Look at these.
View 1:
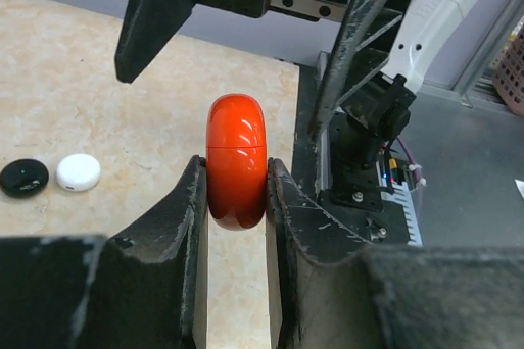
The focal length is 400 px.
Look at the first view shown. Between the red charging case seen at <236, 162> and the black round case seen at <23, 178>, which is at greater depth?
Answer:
The black round case.
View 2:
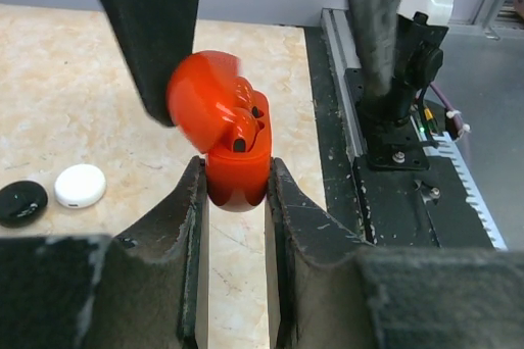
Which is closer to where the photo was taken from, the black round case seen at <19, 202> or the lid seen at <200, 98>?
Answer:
The lid.
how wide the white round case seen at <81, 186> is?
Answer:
4.8 cm.
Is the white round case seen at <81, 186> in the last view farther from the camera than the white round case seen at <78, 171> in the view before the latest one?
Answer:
No.
